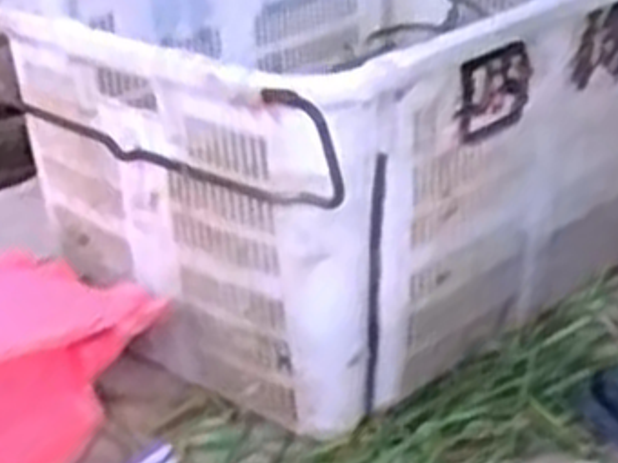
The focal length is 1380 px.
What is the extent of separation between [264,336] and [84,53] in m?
0.29

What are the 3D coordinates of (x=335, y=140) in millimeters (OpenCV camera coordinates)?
(20, -70, 1064)

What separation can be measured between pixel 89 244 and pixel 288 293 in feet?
0.91

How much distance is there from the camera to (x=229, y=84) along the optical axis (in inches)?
42.46

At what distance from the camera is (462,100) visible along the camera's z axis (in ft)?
3.88

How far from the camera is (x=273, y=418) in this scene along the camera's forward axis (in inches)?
48.56

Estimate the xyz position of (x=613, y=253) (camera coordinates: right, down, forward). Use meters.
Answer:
(0.315, 0.023, 1.423)

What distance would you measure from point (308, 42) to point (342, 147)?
59.6 centimetres

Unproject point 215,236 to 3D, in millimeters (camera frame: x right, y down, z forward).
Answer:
(-81, 5, 1205)

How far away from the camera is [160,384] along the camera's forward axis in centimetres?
133.7

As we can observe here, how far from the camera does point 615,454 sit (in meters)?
1.18

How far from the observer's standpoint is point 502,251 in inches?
50.87

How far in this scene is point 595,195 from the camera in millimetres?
1364

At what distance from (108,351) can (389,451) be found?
0.28 meters

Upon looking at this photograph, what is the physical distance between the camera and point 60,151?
4.329 ft

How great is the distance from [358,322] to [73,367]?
267 mm

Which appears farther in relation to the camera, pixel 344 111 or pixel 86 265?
pixel 86 265

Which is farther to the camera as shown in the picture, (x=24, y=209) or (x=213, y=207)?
(x=24, y=209)

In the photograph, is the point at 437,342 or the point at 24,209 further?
the point at 24,209

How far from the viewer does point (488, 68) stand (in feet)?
3.90

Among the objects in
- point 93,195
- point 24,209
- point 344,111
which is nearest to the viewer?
point 344,111

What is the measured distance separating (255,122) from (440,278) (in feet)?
0.82

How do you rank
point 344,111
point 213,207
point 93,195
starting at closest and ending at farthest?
point 344,111
point 213,207
point 93,195
